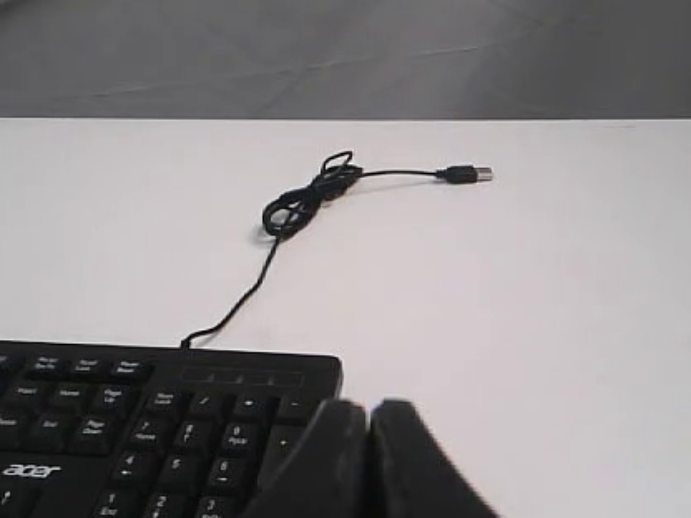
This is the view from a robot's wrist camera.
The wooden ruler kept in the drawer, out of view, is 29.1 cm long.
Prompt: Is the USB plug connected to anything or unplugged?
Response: Unplugged

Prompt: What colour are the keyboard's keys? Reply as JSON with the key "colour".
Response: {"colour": "black"}

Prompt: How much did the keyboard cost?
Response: The photo can't show what the keyboard cost.

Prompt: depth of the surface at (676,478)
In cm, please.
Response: 33.0 cm

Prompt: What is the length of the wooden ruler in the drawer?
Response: The wooden ruler is 29.1 cm long.

